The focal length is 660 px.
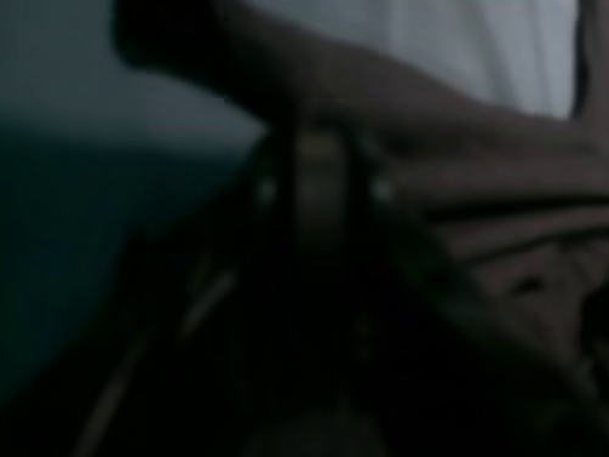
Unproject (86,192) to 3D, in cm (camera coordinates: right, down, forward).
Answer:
(-5.2, -0.9, 16.0)

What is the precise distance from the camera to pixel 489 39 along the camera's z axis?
1.174ft

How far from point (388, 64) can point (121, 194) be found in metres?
0.140

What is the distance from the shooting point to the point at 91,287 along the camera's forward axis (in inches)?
6.33

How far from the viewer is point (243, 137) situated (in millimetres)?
195

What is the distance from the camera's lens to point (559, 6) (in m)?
0.455

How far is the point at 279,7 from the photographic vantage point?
216mm

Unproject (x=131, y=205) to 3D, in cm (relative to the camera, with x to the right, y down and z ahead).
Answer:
(-4.4, -0.6, 17.0)

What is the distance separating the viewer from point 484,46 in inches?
13.84

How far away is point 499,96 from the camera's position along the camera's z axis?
370 mm

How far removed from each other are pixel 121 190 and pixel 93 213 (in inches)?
0.40

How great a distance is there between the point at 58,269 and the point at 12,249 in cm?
1.2

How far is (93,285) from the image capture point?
0.529 feet

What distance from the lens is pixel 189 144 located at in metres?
0.186

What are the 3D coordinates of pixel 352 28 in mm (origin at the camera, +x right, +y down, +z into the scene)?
(19, -76, 252)
